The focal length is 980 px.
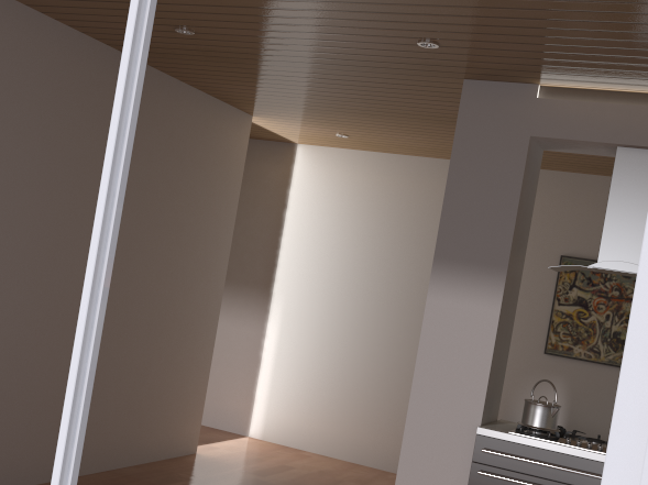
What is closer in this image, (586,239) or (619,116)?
(619,116)

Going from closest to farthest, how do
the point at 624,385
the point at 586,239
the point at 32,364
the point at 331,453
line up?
the point at 624,385 → the point at 32,364 → the point at 586,239 → the point at 331,453

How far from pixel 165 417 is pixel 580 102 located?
378 cm

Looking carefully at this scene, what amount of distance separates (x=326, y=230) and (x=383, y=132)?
1483 millimetres

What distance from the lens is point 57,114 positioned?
5558 millimetres

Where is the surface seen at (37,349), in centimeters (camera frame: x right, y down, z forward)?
(-168, 63, 566)

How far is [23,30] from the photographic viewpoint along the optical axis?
5215 mm

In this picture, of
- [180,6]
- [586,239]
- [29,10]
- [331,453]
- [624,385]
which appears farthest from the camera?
[331,453]

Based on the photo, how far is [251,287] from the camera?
893 cm

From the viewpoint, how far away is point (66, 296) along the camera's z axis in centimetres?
585

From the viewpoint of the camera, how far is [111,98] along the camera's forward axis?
6006 millimetres

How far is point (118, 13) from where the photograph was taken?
5065 mm

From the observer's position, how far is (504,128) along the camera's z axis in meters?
5.18

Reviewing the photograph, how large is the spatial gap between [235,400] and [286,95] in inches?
133

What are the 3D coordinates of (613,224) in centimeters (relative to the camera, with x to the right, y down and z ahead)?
(146, -9, 500)

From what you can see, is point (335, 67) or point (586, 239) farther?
point (586, 239)

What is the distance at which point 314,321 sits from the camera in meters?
8.66

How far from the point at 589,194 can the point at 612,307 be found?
92cm

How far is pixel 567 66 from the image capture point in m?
4.69

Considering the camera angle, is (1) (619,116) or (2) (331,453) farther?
(2) (331,453)

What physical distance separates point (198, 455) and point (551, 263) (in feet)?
10.5

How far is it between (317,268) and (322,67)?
3.36 metres

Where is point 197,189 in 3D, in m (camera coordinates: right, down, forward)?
(-0.92, -0.38, 7.09)
